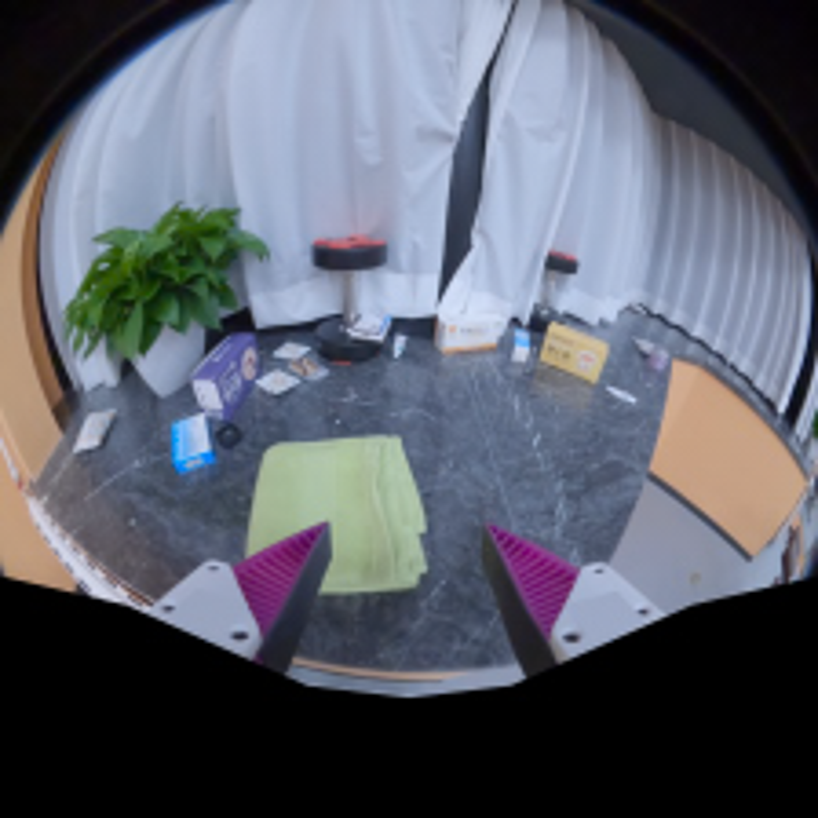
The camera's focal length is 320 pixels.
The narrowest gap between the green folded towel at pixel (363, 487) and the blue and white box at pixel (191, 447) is 10.9 cm.
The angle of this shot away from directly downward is 51°.
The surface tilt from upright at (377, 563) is 84°.
